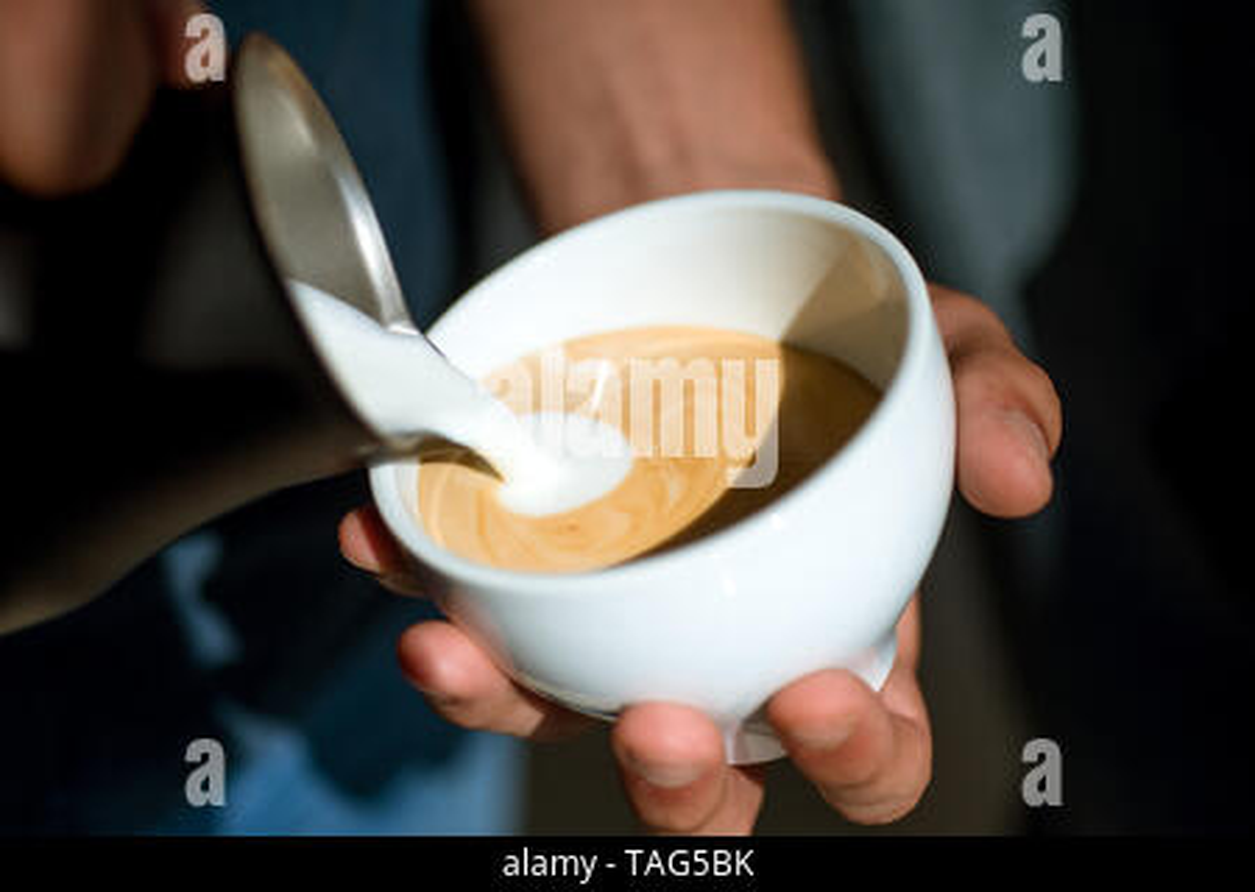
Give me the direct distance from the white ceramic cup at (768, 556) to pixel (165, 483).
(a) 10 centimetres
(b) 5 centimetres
a
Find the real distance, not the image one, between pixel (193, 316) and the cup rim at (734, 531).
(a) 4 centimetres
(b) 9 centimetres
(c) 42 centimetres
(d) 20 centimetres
b
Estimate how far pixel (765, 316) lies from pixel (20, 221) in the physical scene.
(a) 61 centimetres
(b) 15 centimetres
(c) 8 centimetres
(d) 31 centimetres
b
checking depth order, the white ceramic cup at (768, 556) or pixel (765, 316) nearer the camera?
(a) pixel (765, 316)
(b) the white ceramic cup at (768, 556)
b
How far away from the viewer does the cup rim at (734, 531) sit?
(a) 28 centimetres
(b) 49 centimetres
a
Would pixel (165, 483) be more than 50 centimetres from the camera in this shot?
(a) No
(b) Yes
a
